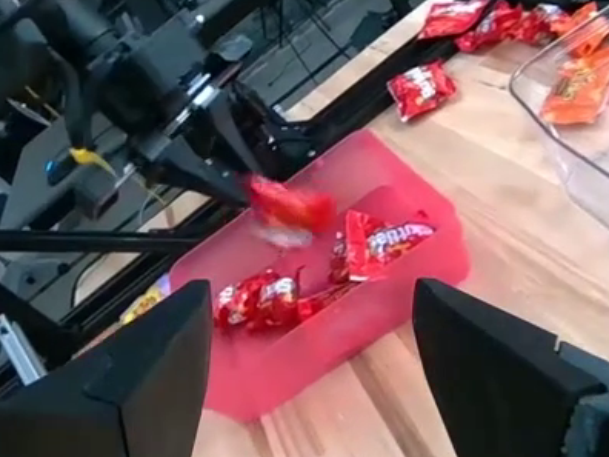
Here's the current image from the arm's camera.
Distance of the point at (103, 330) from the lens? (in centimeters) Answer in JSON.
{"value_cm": 64.5}
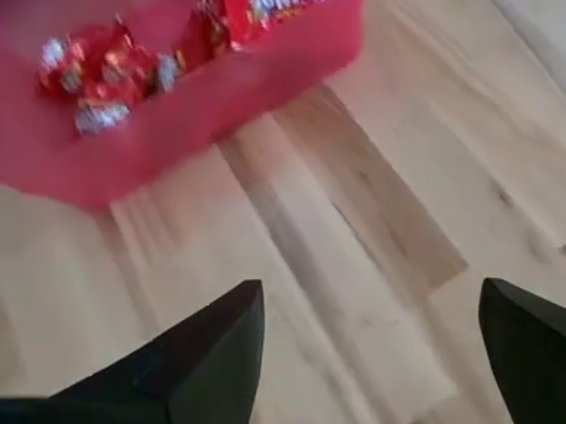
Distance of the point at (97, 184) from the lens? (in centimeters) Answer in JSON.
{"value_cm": 32.8}
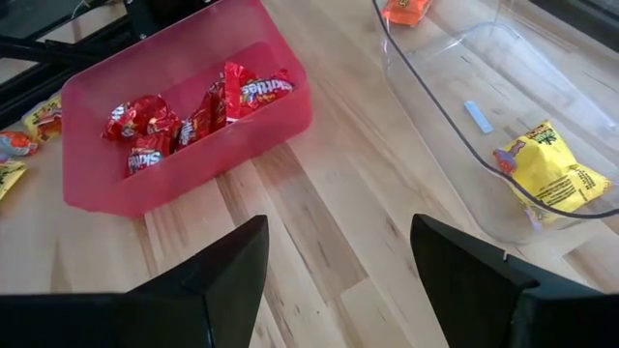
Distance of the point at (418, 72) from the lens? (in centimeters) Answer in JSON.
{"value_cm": 34.6}
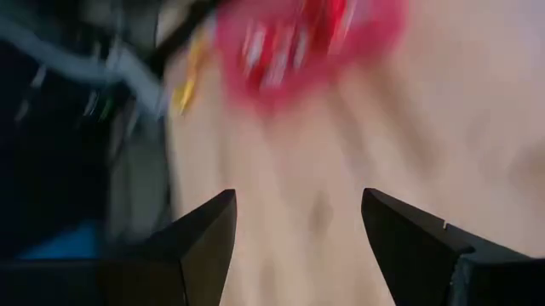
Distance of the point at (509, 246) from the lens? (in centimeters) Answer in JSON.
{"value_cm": 24.3}
